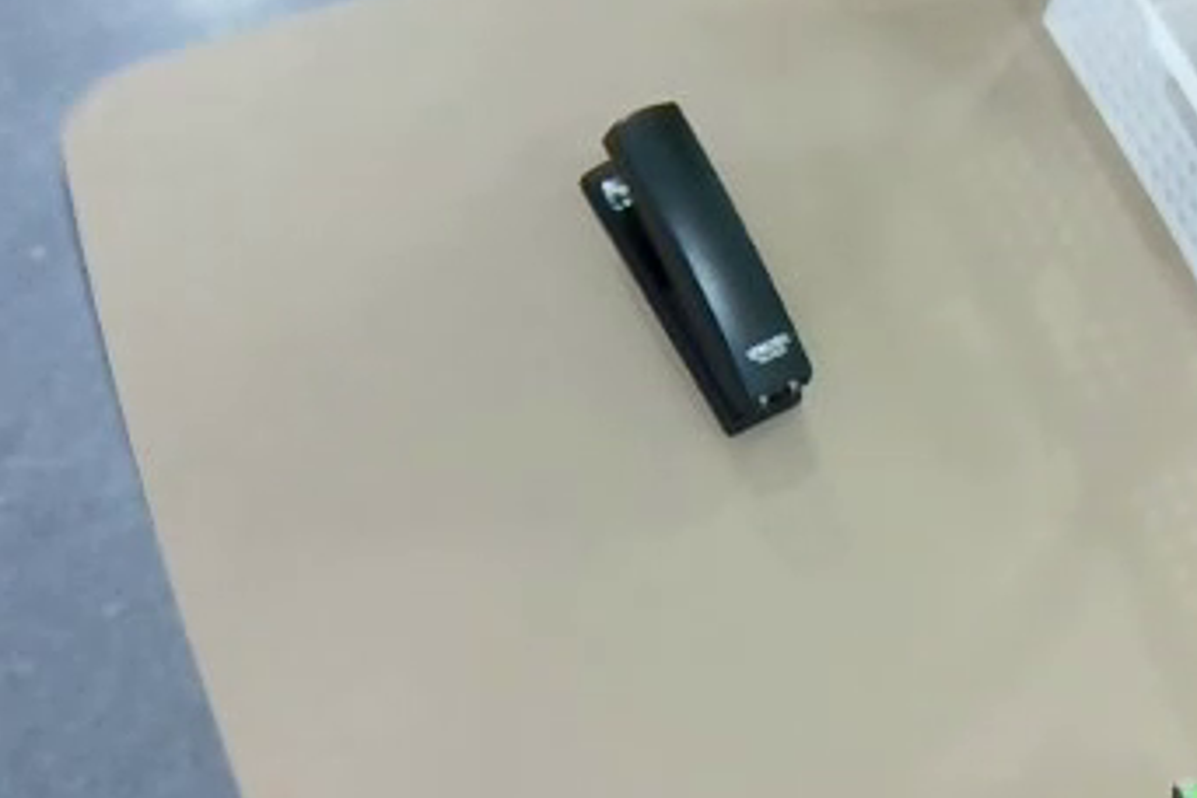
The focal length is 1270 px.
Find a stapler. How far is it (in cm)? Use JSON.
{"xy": [705, 264], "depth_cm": 43.4}
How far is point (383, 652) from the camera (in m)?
0.423
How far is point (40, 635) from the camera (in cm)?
126.5
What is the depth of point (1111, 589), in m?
0.479
